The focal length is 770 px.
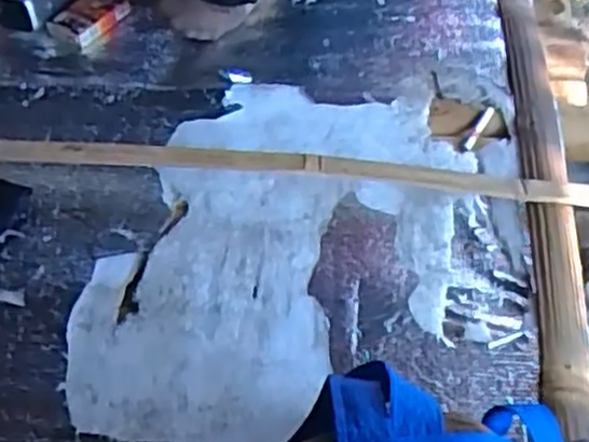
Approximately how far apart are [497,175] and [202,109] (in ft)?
1.015

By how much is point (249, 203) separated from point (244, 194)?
0.010m

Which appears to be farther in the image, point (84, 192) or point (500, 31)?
point (500, 31)

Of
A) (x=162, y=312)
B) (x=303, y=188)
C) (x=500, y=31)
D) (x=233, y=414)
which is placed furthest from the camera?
(x=500, y=31)

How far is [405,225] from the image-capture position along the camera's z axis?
70.2 centimetres

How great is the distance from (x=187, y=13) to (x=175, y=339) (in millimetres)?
378

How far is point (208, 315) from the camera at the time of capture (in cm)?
65.8

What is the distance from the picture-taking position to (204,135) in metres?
0.807

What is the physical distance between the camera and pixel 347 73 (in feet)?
2.774

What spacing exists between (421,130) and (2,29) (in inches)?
19.95

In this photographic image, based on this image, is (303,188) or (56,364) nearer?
(56,364)

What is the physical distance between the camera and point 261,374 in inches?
24.24

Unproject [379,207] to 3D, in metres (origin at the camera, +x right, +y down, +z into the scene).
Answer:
(0.080, -0.013, 0.718)

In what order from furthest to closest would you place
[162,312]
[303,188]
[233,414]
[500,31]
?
[500,31] → [303,188] → [162,312] → [233,414]

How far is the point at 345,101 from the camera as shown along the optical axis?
0.803m

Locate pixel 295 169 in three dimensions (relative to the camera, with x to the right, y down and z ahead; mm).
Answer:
(2, -48, 724)

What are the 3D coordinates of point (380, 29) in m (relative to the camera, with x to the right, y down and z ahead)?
(0.101, -0.223, 0.893)

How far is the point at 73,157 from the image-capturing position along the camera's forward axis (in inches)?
29.87

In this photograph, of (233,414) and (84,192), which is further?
(84,192)

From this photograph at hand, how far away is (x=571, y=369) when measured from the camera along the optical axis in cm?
58.4

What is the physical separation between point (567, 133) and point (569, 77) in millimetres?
91

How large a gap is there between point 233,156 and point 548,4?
0.463 meters

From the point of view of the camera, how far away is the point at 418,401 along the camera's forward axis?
0.419 meters
